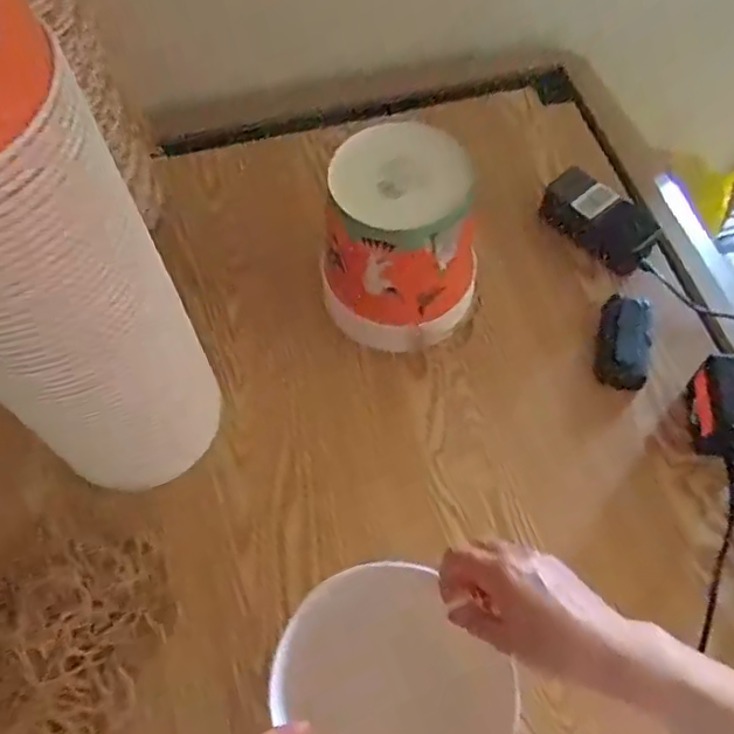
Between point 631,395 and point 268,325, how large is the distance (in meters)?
0.397

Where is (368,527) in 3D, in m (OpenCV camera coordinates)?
(0.002, 0.151, 0.638)

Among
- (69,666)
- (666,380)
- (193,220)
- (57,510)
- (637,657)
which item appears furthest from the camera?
(193,220)

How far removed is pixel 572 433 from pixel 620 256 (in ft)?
0.750

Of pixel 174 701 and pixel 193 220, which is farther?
pixel 193 220

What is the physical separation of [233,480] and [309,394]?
0.119m

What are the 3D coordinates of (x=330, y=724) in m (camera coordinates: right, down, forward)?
(-0.030, 0.288, 0.548)

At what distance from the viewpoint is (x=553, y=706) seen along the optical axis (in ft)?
1.878

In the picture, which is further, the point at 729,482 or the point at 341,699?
the point at 729,482

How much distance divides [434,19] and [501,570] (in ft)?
3.689

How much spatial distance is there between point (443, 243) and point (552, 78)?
1.458ft

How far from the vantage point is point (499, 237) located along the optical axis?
32.15 inches

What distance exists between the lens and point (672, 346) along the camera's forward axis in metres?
0.716

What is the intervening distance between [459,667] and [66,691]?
1.050ft

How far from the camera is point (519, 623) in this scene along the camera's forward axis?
0.420 metres

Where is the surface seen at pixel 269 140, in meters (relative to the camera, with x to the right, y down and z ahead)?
(-0.133, -0.308, 0.924)

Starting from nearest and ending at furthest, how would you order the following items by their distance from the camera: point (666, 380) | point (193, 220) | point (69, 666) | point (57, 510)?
point (69, 666) < point (57, 510) < point (666, 380) < point (193, 220)

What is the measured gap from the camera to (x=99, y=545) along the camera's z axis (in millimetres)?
605

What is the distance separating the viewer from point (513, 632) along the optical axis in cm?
42.2

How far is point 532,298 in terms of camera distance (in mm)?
784

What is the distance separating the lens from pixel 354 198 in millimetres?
616

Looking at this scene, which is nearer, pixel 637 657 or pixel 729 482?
pixel 637 657

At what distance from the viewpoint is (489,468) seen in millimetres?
671
